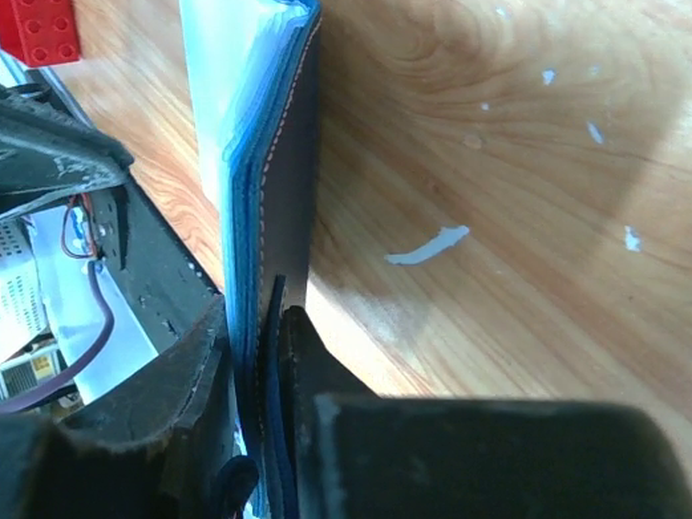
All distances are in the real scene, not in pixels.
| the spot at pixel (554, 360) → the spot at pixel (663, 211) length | 44 millimetres. |
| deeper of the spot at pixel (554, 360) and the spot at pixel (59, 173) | The spot at pixel (59, 173). |
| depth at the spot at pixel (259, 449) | 117 millimetres. |
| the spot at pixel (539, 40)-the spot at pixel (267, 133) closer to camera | The spot at pixel (267, 133). |
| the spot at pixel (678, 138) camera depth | 101 millimetres. |
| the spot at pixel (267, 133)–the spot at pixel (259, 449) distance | 65 millimetres. |
